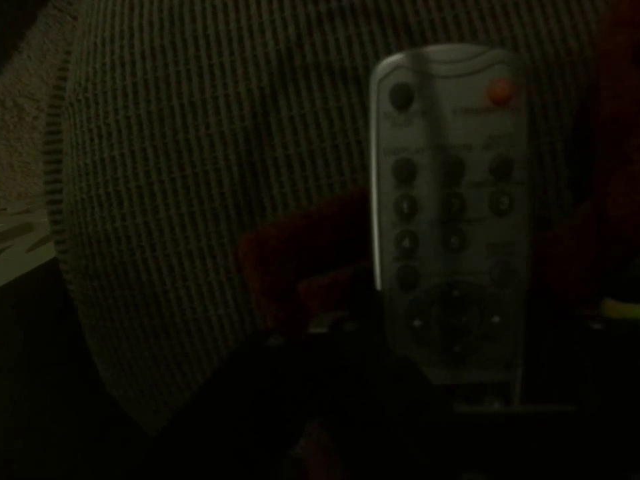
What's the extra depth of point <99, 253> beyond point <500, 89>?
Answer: 0.090 m
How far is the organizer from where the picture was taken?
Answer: I can't tell, because I don't see any organizer.
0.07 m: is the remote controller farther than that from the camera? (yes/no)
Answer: yes
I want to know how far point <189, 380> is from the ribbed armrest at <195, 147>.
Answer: 0.103 m
